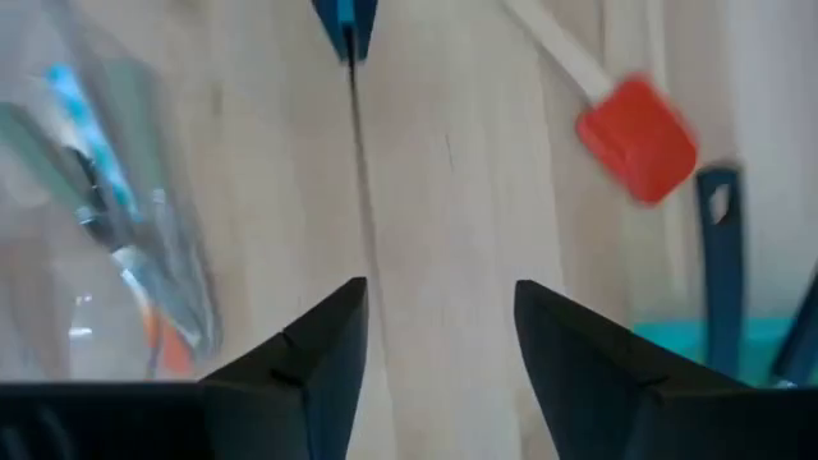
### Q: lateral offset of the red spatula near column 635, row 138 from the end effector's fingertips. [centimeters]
right 15.4 centimeters

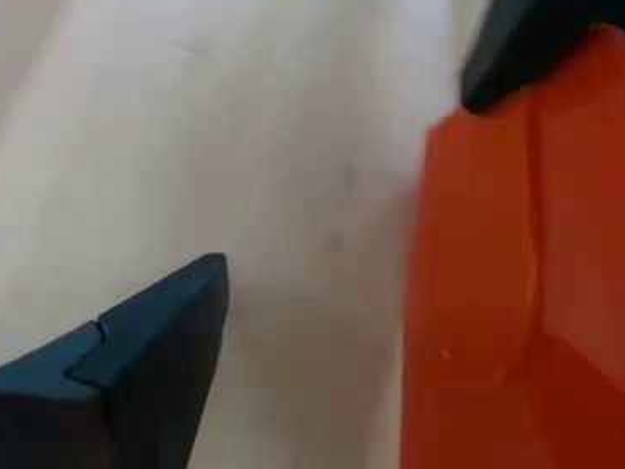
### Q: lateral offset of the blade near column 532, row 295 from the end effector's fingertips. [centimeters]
right 2.0 centimeters

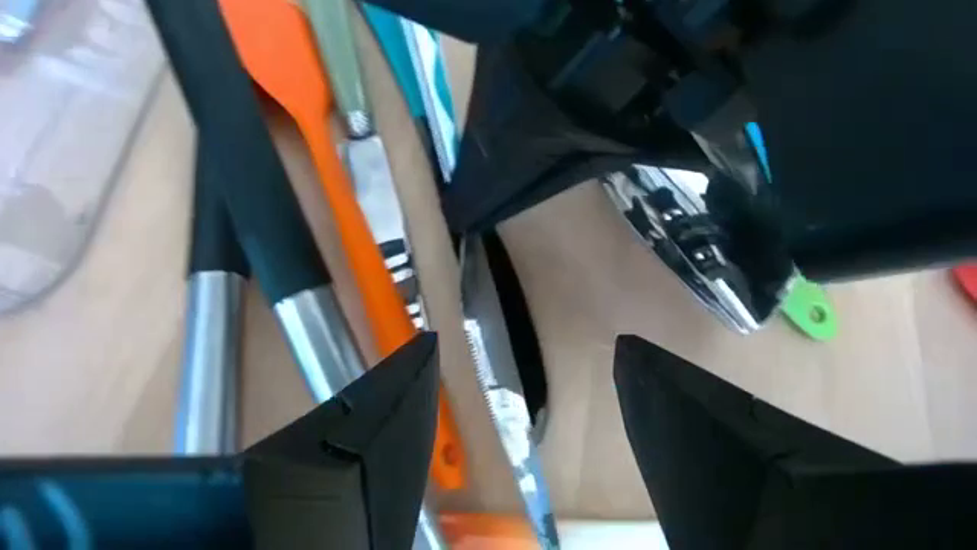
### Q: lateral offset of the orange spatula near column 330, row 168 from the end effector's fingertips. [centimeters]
left 7.0 centimeters

